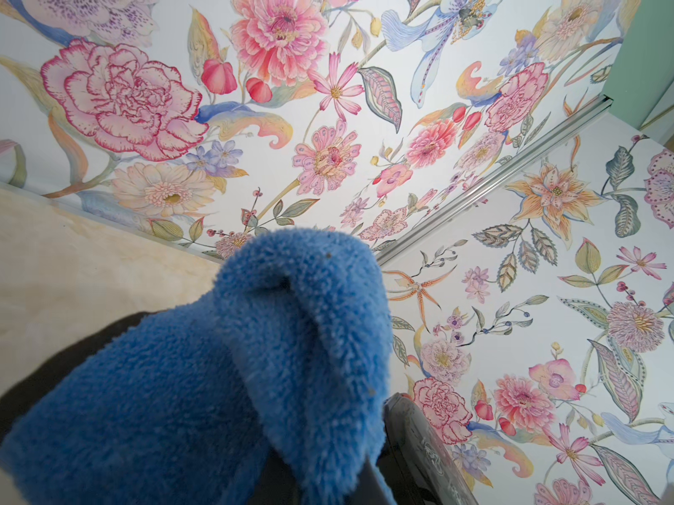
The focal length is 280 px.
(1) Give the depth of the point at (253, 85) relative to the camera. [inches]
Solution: 14.0
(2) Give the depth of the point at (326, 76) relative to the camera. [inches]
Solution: 15.6
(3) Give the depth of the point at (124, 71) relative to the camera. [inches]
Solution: 11.0
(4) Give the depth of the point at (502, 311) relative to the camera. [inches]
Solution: 31.2
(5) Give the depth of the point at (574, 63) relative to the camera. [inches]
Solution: 25.5
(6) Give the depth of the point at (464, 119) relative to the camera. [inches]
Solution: 24.4
